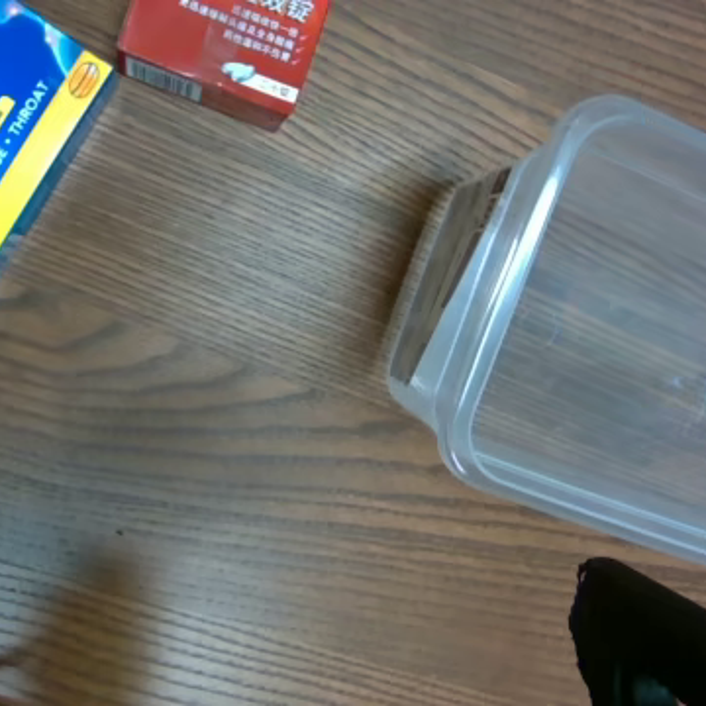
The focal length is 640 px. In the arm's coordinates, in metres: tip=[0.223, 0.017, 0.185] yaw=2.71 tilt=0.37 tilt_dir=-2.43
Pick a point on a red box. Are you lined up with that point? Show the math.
Red box: at (222, 51)
Going straight down, the gripper lands at: (194, 378)
Offset right in the image ≈ 0.009 m
Offset up in the image ≈ 0.132 m
Image right, in the arm's axes = (cos(yaw), sin(yaw)) = (cos(2.71), sin(2.71)) = (-0.908, 0.418)
Image up, in the arm's axes = (-sin(yaw), cos(yaw)) = (-0.418, -0.908)
Move = offset right * image right + offset up * image up = 0.009 * (-0.908, 0.418) + 0.132 * (-0.418, -0.908) = (-0.063, -0.116) m
Target = tip + move = (0.223, 0.017) + (-0.063, -0.116) = (0.160, -0.099) m
Length of the move = sqrt((-0.063)^2 + (-0.116)^2) = 0.132 m
Lined up (within 0.02 m)? 0.132 >= 0.02, so no
